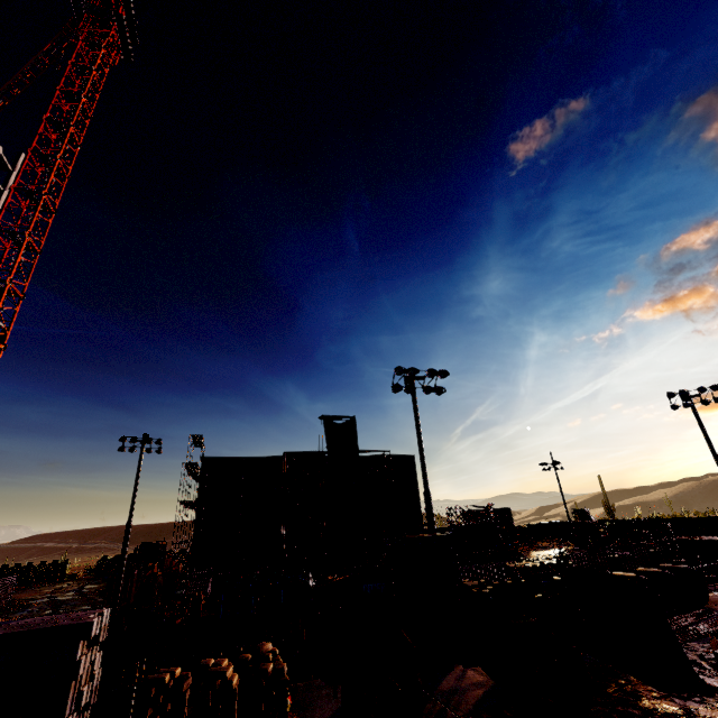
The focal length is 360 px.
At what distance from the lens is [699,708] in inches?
344

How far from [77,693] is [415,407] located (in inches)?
547

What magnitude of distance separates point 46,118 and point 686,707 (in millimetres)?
59597

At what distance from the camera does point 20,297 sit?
103ft

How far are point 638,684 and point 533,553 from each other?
35.9 m

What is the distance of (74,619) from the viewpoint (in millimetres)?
9188

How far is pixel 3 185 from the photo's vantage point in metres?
52.0

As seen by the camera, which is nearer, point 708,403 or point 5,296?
point 708,403

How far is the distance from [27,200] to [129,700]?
42619 mm

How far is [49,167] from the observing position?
36.8 m

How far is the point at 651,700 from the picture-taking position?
933cm

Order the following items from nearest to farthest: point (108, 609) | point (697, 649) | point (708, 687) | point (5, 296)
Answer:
point (708, 687)
point (108, 609)
point (697, 649)
point (5, 296)

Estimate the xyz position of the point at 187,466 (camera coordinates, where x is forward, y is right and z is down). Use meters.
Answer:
(41.94, -19.99, 12.52)

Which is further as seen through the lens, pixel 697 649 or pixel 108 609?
pixel 697 649

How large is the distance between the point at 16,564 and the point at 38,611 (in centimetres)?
2930

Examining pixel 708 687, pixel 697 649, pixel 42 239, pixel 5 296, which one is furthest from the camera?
pixel 42 239

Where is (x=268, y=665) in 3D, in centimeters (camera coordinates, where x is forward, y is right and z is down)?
(990, -249, 846)

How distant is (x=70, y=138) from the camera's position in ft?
129

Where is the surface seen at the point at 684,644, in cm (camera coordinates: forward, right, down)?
(1278, 1160, 1017)

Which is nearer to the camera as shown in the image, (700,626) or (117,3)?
(700,626)

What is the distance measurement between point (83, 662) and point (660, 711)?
1406 centimetres

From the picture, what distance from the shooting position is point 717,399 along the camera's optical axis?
77.6 ft

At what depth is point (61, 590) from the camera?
1569 inches
